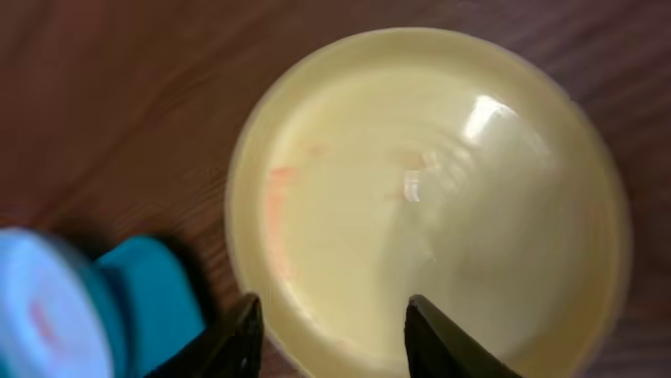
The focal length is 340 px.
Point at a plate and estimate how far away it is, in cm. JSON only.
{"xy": [425, 183], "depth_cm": 16.8}
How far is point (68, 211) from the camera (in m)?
0.317
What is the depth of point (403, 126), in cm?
17.1
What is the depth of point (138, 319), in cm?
28.0
